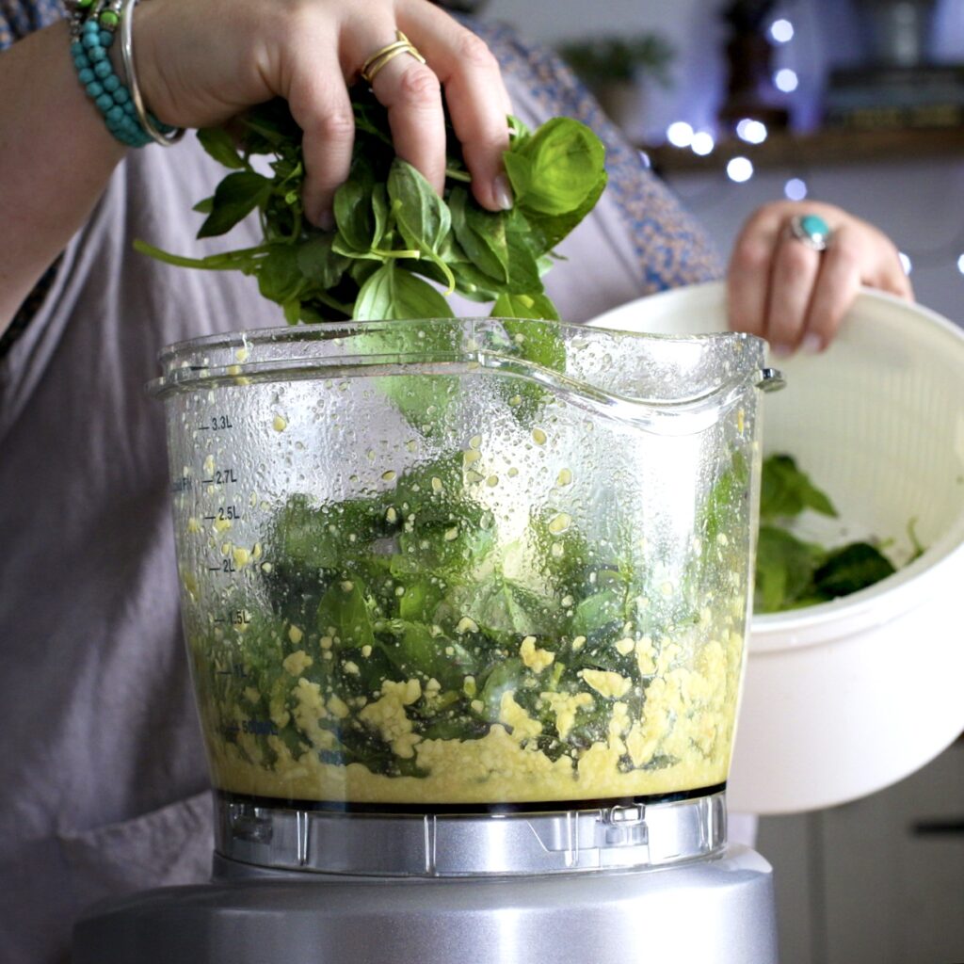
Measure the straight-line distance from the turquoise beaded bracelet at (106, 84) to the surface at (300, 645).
~22.5 centimetres
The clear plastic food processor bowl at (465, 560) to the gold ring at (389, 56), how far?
~18.4 centimetres
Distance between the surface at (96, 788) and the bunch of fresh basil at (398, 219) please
~38.6 centimetres
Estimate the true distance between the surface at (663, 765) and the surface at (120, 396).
~39.0 centimetres
